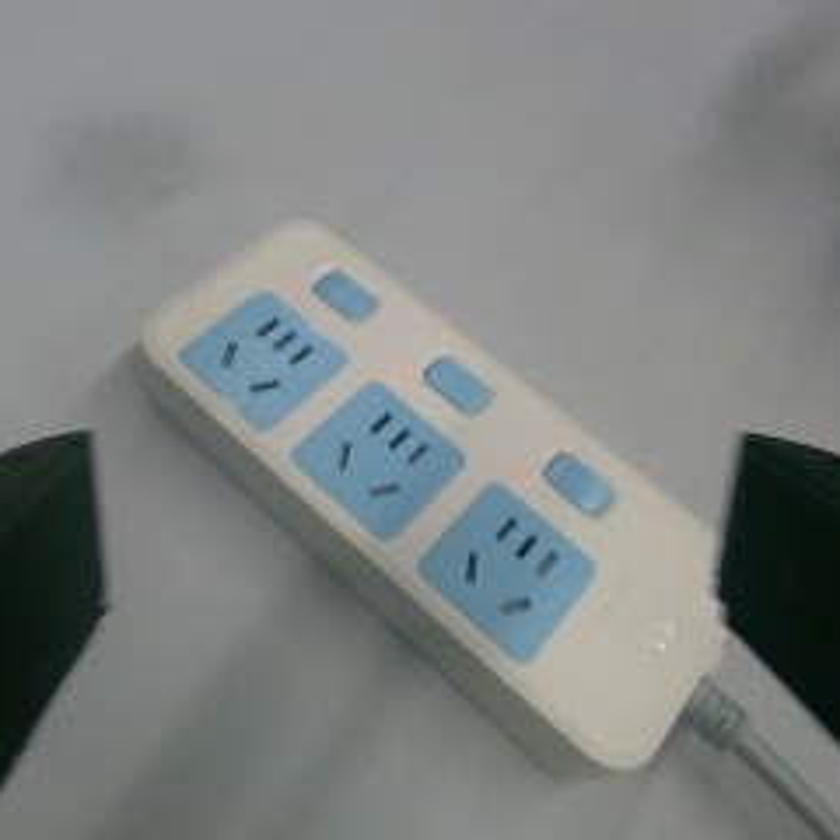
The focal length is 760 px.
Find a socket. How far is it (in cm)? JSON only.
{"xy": [376, 456], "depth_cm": 19.9}
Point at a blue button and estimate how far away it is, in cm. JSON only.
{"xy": [572, 477], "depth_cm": 20.3}
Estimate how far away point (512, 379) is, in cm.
21.8
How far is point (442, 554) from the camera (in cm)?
18.7
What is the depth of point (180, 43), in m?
0.317
